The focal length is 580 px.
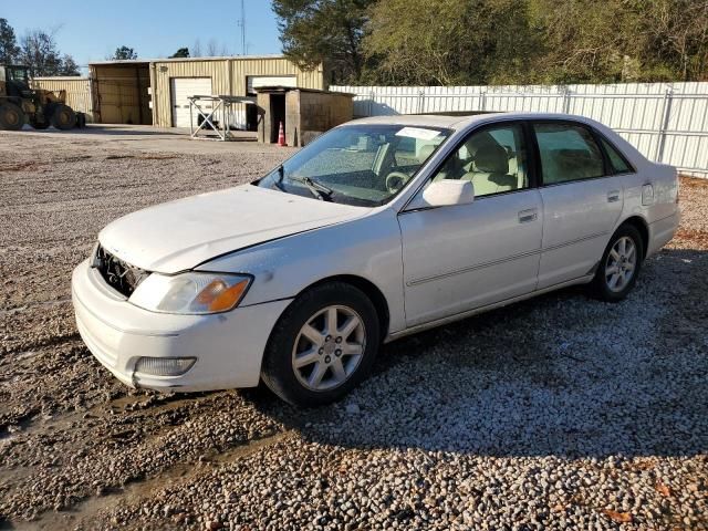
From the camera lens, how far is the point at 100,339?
3004 millimetres

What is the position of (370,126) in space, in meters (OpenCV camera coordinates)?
(0.12, -1.04, 4.35)

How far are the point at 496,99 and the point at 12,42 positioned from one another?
261 ft

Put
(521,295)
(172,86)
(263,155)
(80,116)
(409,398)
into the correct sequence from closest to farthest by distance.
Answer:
(409,398) → (521,295) → (263,155) → (80,116) → (172,86)

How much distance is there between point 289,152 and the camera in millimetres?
20469

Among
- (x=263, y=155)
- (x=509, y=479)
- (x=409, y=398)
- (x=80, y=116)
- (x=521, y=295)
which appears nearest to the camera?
(x=509, y=479)

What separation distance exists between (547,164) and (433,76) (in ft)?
76.7

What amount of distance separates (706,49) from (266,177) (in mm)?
17774

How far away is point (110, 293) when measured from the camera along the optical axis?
310 cm

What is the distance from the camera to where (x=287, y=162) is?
4488 millimetres

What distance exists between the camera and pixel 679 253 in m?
6.69

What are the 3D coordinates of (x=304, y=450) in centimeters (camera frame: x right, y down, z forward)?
(-24, 91, 287)

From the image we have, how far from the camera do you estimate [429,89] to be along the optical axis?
21031 mm

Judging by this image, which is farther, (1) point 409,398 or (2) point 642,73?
(2) point 642,73

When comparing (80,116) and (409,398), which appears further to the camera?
(80,116)

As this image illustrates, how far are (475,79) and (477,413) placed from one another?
24107 mm

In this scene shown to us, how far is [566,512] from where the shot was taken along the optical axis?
2.47 m

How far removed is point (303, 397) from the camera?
3135 millimetres

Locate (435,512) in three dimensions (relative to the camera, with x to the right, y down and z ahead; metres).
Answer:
(0.34, 1.04, 2.45)

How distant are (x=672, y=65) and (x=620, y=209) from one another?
16.5 meters

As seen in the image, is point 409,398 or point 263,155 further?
point 263,155

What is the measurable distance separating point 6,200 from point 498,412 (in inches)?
360

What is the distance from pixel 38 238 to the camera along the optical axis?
22.9 ft
